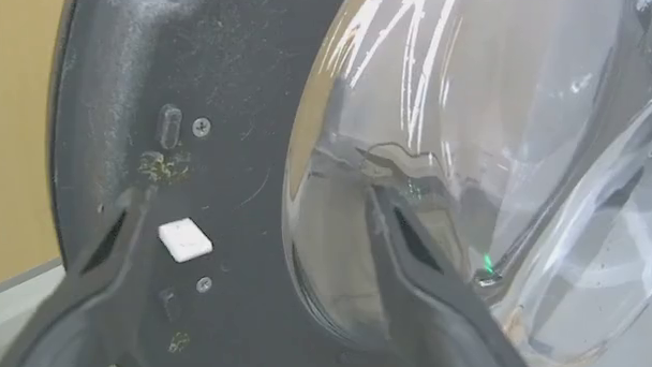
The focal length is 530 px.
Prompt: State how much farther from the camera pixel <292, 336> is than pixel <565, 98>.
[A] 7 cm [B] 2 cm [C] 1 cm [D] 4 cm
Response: [D]

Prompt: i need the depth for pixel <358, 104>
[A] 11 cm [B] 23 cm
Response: [B]

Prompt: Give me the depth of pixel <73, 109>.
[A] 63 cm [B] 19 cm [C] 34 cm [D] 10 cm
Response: [B]

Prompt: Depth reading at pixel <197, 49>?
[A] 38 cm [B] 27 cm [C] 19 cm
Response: [C]

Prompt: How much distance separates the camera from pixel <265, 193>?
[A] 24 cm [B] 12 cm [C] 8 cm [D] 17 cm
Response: [A]

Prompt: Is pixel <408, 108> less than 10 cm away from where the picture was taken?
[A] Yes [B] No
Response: [B]

